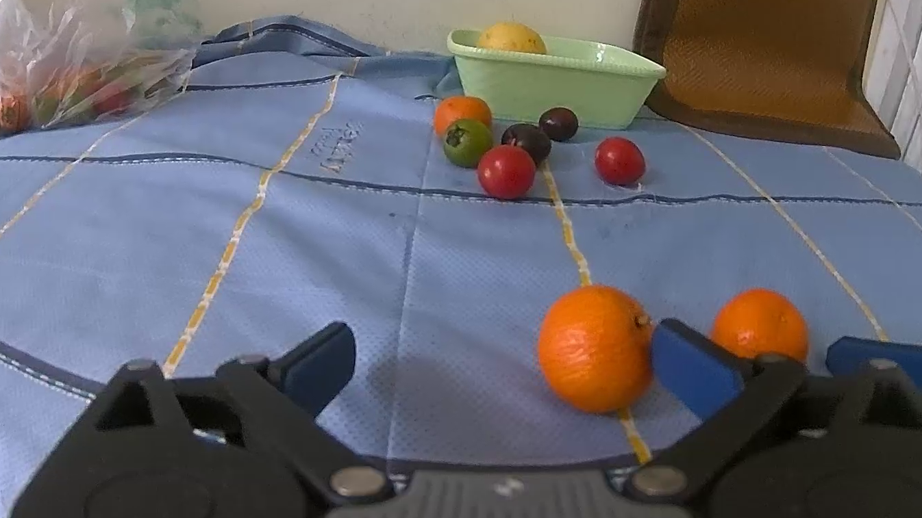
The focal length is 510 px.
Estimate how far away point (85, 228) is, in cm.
18.8
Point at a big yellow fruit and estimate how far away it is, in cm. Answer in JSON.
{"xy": [513, 37], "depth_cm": 42.9}
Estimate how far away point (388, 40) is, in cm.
48.0
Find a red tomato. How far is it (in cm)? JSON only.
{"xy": [505, 170], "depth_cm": 25.7}
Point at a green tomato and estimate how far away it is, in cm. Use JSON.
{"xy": [467, 139], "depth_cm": 28.4}
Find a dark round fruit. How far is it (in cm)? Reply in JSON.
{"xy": [531, 133], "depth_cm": 30.1}
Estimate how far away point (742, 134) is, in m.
0.437
